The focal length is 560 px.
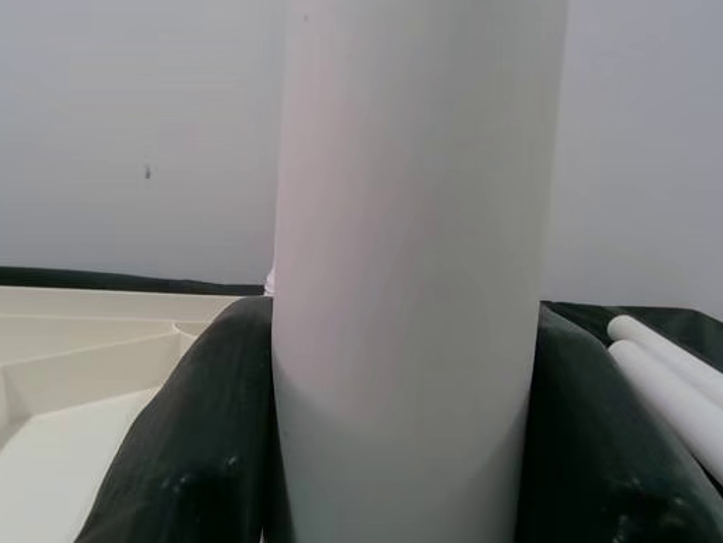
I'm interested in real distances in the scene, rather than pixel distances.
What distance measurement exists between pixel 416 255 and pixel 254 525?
34 mm

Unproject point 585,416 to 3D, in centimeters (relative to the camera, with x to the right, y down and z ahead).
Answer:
(2.4, 1.6, 6.2)

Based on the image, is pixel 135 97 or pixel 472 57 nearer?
pixel 472 57

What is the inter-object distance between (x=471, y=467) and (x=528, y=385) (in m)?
0.013

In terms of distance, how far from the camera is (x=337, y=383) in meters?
0.064

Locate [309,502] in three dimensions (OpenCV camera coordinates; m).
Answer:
(-0.006, 0.028, 0.067)

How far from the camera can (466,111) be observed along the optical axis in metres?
0.061

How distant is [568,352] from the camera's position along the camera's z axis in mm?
70

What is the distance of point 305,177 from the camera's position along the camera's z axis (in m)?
0.066

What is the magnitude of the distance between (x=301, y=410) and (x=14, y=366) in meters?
0.266

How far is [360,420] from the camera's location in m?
0.064

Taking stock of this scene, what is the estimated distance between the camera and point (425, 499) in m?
0.065

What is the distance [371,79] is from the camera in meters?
0.061

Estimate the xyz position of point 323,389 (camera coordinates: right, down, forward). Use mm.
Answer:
(-4, 14, 65)

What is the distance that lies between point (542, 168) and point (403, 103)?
1.9cm

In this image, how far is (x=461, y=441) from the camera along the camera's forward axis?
0.214 feet

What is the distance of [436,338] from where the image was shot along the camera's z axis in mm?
63

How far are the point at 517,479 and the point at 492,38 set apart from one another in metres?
0.053

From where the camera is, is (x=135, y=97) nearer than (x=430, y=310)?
No

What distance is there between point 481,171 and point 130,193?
534 mm

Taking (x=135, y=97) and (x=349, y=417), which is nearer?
(x=349, y=417)
